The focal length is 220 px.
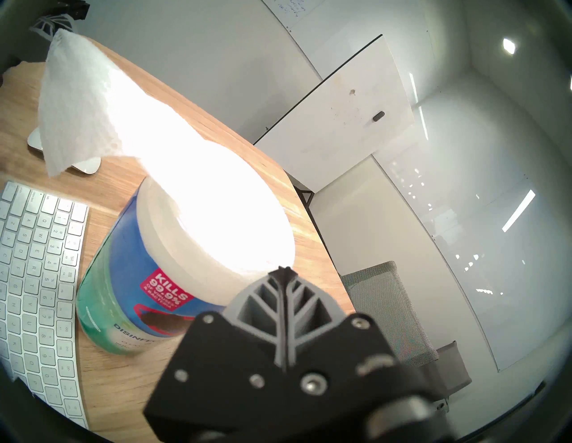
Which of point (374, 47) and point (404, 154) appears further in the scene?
point (404, 154)

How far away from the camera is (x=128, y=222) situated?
0.11 meters

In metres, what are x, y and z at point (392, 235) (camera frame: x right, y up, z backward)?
(1.252, -0.224, -2.407)

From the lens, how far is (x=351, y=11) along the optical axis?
4.963 ft

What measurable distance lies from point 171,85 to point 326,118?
140.2cm

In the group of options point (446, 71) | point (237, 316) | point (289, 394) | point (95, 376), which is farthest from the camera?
point (446, 71)

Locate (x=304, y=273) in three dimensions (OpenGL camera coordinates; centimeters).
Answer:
(6.3, -16.3, -61.2)

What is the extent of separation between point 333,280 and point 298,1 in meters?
1.96

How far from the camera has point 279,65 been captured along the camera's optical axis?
176.5 cm

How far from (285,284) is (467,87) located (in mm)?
3556

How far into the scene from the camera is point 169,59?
4.779ft

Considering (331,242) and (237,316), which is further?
(331,242)

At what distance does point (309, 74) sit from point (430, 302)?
2.51m

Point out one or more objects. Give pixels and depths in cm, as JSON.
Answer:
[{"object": "blue-green canister", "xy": [130, 294], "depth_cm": 11.4}, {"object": "white mouse", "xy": [87, 166], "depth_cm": 26.0}]

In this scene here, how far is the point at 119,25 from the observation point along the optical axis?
111.3cm

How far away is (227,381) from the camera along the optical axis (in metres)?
0.05

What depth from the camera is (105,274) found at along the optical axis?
124 mm

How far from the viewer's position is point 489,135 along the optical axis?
1979 millimetres
